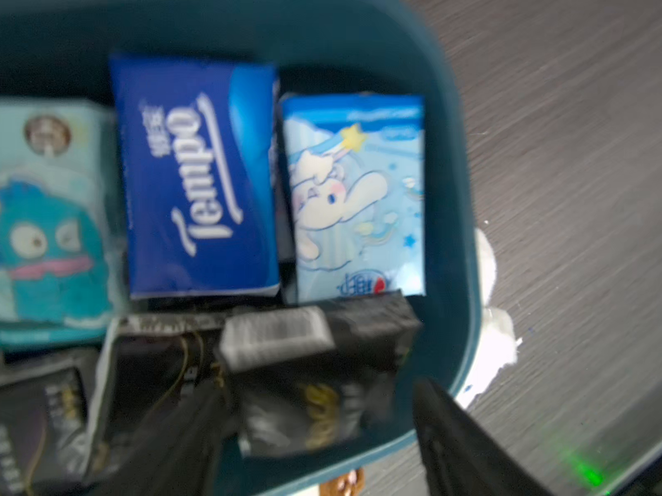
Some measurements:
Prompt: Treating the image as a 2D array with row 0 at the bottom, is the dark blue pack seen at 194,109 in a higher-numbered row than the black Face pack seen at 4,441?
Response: yes

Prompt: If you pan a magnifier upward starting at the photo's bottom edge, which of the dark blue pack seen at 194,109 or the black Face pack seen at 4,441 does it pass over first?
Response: the black Face pack

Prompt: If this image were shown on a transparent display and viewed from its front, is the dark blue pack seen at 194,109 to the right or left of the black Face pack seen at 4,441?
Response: right

